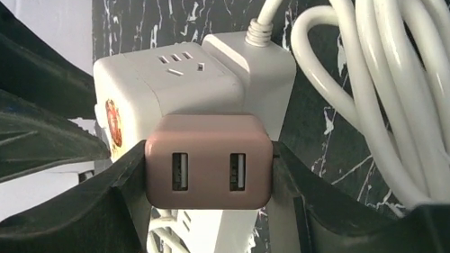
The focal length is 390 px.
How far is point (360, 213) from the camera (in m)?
0.078
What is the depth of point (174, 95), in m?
0.166
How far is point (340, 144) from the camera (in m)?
0.187
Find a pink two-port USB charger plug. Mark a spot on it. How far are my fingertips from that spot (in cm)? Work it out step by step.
Where the fingertips would meet: at (210, 150), depth ≈ 14.9 cm
Pink two-port USB charger plug: at (209, 172), depth ≈ 12.1 cm
Ahead = object depth − fingertip depth = 12.1 − 14.9 = -2.8 cm
Right of the fingertips ≈ 0.1 cm
Down from the fingertips ≈ 0.4 cm
Total distance = √(ahead² + right² + down²) = √((-2.8)² + 0.1² + 0.4²) = 2.8 cm
